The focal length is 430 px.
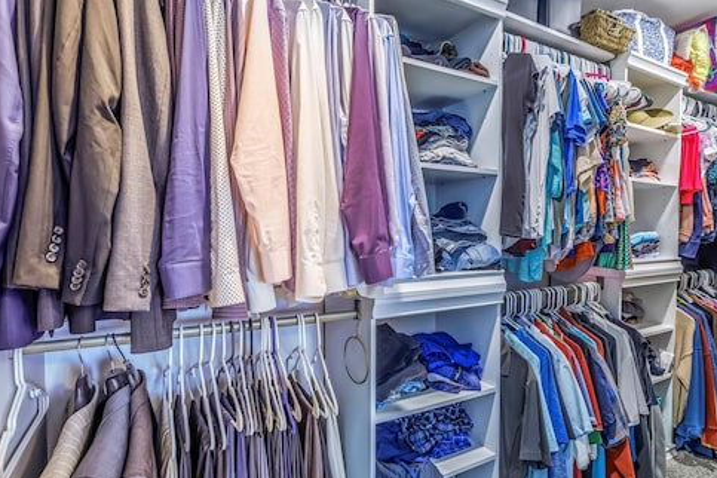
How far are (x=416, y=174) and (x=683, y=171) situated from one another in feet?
6.10

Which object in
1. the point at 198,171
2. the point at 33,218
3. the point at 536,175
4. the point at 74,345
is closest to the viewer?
the point at 33,218

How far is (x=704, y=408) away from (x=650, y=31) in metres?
2.02

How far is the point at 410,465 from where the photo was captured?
147 centimetres

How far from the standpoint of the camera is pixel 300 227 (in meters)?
1.01

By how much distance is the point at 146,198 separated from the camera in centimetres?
82

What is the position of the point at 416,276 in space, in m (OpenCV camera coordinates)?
(0.17, 0.11, 1.22)

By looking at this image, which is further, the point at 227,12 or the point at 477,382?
the point at 477,382

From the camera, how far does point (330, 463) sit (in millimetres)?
1265

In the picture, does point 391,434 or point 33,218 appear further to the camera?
point 391,434

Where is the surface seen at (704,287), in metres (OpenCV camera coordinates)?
(2.15, 0.30, 2.54)

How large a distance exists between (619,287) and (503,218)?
96 cm

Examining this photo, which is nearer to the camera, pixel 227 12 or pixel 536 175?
pixel 227 12

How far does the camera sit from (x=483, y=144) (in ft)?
5.28

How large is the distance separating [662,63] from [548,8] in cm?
90

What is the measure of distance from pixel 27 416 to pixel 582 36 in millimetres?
2364

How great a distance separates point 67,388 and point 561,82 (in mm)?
1846

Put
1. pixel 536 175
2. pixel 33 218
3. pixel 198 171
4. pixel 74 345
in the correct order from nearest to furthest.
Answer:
pixel 33 218
pixel 198 171
pixel 74 345
pixel 536 175

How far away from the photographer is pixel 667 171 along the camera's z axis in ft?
7.33

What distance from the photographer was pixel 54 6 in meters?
0.80

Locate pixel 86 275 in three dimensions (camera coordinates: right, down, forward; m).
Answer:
(-0.46, 0.06, 0.77)

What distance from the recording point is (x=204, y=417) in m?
1.15

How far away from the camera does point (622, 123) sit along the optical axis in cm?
169
